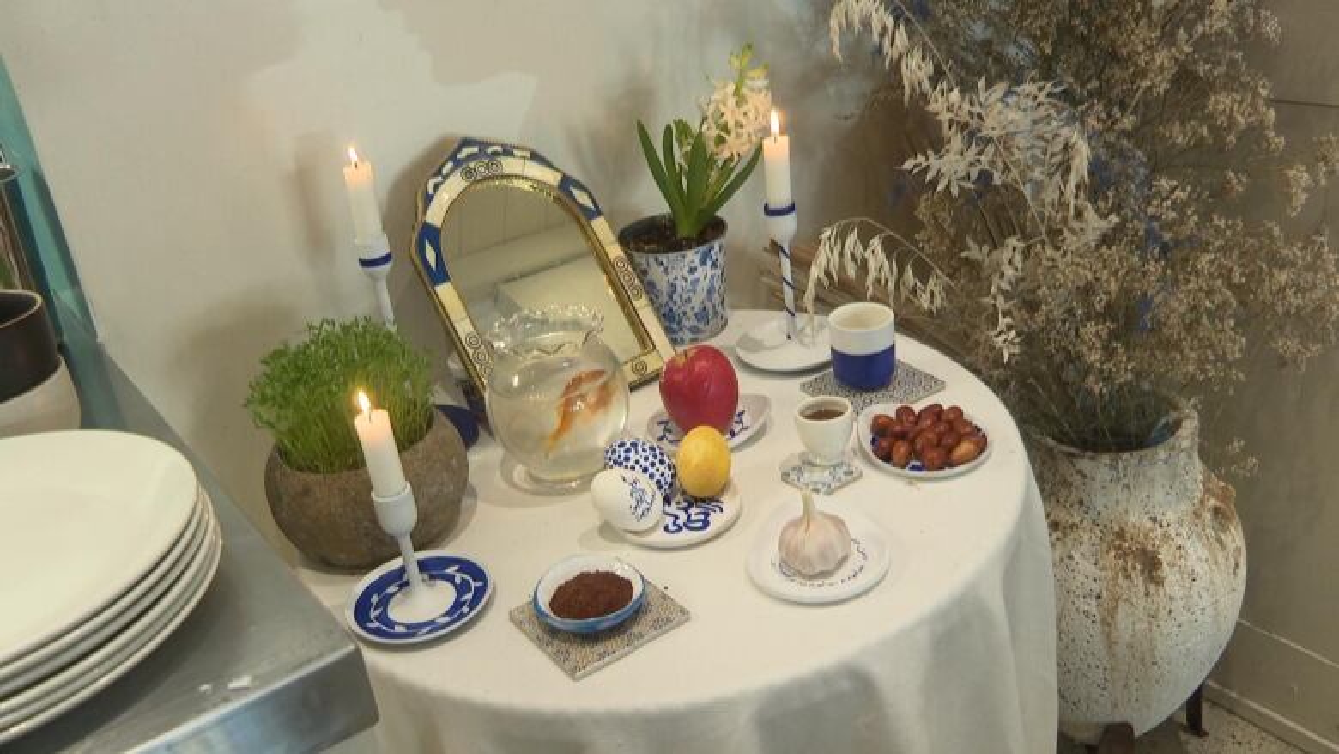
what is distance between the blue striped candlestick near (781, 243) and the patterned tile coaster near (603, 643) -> 0.54 metres
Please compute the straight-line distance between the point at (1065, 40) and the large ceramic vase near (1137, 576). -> 0.56 metres
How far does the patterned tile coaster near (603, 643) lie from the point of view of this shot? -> 1.48 metres
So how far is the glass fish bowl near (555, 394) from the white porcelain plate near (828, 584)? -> 0.33 metres
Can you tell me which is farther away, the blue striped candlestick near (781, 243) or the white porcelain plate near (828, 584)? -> the blue striped candlestick
